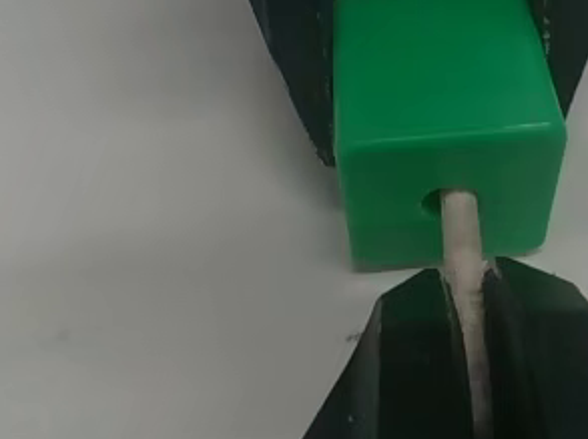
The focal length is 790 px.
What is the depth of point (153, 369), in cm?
11.4
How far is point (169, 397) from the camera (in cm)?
11.2
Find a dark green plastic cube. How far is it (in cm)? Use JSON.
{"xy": [442, 123], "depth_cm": 10.0}
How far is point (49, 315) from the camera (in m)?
0.119
